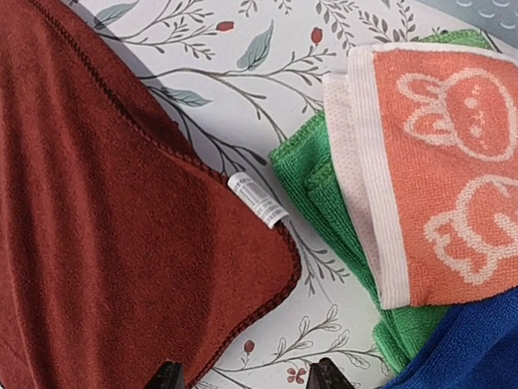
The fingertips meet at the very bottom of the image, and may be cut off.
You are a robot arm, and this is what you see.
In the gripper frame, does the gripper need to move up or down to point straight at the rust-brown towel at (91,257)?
Down
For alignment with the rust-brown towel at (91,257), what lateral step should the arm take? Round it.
Left 0.09 meters
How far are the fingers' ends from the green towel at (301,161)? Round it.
0.10 meters
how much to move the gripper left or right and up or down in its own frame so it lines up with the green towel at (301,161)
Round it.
Right 0.03 meters, then up 0.04 meters
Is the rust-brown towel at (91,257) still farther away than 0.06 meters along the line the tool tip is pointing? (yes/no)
Yes
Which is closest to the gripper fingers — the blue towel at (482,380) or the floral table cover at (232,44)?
The blue towel
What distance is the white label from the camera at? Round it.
0.12 meters
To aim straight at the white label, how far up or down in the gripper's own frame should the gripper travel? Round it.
Up 0.04 meters
